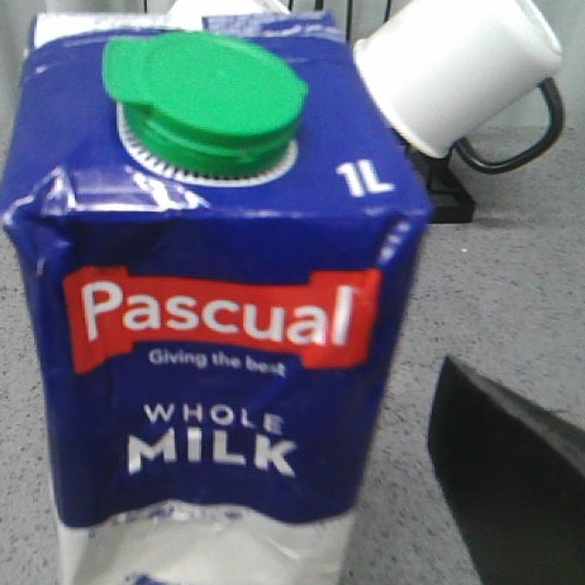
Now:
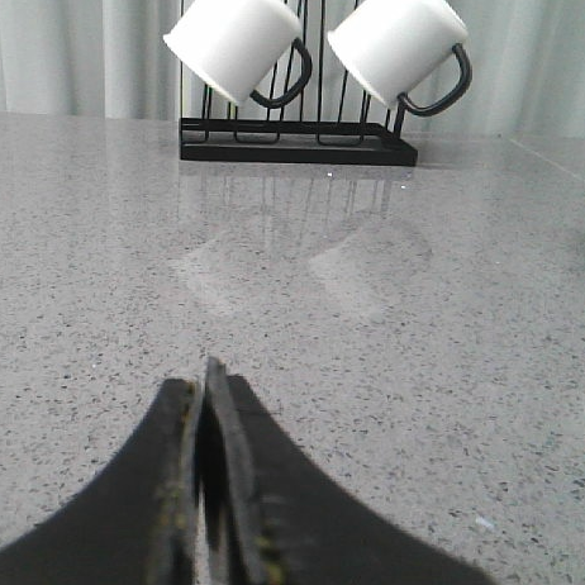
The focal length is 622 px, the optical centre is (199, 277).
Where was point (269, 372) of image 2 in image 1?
out of view
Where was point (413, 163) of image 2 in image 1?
[468, 219]
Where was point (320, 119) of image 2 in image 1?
hidden
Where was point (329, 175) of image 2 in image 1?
hidden
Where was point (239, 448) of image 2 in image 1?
on the gripper
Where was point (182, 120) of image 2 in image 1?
hidden
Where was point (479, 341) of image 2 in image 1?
out of view
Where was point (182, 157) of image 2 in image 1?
hidden
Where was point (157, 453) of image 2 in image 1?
on the gripper
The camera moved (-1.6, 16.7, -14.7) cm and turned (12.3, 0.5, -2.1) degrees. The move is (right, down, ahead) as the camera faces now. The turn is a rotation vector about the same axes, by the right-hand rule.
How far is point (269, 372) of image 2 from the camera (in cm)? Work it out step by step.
In image 1: out of view, so can't triangulate
Depth ≈ 27.2 cm
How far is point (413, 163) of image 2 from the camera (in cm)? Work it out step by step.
In image 1: (468, 219)
Lens distortion: small
With the camera's turn undone = (468, 219) rotated by (-12.3, -0.5, 2.1) degrees = (462, 363)
Shift in y = 363 − 163 = 200 px
Pixels from centre = 363 − 277 = 86 px
Depth = (focal length × move down − pixels from centre × move ahead) ÷ shift = (622 × 16.7 − 86 × (-14.7)) ÷ 200 = (10387.4 − (-1264.2)) ÷ 200 = 11651.6 ÷ 200 = 58.3 cm
